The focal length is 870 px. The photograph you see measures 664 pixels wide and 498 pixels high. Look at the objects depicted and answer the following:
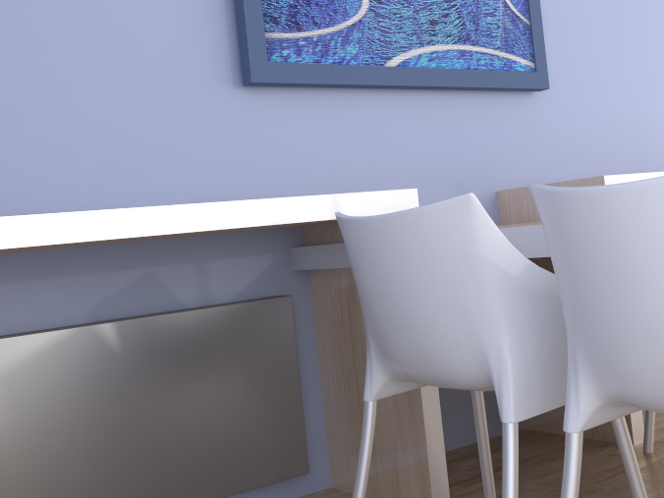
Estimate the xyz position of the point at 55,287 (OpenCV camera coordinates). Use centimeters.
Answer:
(-69, 9, 217)

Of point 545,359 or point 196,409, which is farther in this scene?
point 196,409

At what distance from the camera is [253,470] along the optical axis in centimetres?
237

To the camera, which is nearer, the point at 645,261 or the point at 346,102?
the point at 645,261

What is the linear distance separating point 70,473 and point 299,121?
117cm

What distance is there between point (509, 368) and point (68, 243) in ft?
2.91

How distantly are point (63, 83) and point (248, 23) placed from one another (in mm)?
548

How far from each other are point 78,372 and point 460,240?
3.39 feet

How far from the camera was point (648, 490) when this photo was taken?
7.45 feet

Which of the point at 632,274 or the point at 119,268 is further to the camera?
the point at 119,268

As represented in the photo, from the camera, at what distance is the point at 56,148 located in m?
2.19

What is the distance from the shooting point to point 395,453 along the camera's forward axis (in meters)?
2.34

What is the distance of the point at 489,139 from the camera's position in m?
3.06

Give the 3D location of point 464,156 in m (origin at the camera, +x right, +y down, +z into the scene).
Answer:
(0.46, -0.32, 2.99)

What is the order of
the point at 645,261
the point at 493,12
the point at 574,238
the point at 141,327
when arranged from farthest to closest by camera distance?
the point at 493,12 > the point at 141,327 > the point at 574,238 > the point at 645,261

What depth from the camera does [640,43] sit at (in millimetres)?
3600

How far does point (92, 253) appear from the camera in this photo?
7.31 feet

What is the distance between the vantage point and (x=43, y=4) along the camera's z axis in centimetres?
218

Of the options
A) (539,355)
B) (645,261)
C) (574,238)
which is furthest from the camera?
(539,355)

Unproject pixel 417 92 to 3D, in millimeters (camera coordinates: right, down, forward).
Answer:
(286, -521, 2882)

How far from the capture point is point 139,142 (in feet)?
7.59

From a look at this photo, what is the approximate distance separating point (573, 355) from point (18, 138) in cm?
142

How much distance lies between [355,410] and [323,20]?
1150mm
